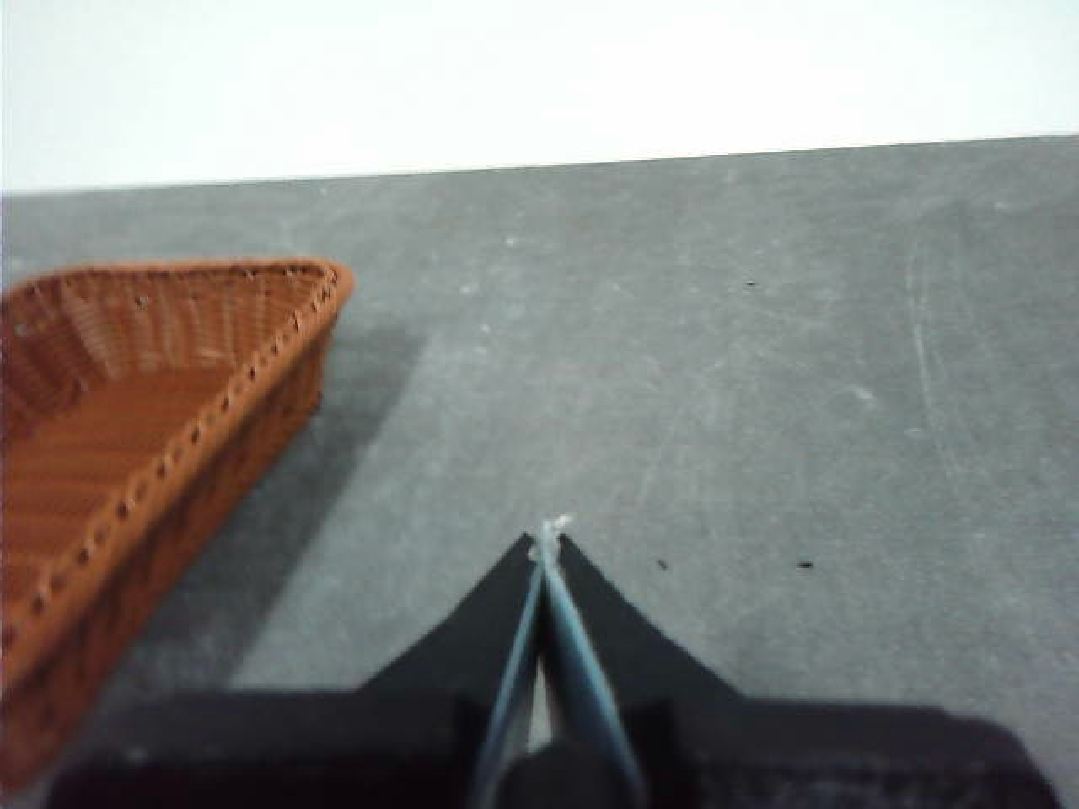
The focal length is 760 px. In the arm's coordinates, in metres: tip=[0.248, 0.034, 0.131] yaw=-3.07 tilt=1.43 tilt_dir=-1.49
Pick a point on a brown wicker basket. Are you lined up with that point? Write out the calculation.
Brown wicker basket: pixel (159, 380)
Spot straight below the gripper: below the picture
Offset right in the picture ≈ -0.231 m
Offset up in the picture ≈ 0.280 m
Picture right, in the arm's axes = (cos(yaw), sin(yaw)) = (cos(-3.07), sin(-3.07)) = (-0.997, -0.072)
Picture up, in the arm's axes = (-sin(yaw), cos(yaw)) = (0.072, -0.997)
Move = offset right × picture right + offset up × picture up = -0.231 × (-0.997, -0.072) + 0.280 × (0.072, -0.997) = (0.250, -0.263) m
New position = tip + move = (0.248, 0.034) + (0.250, -0.263) = (0.498, -0.229) m
Length of the move = √(0.250² + (-0.263)²) = 0.363 m
Lined up (within 0.02 m)? 0.363 ≥ 0.02, so no
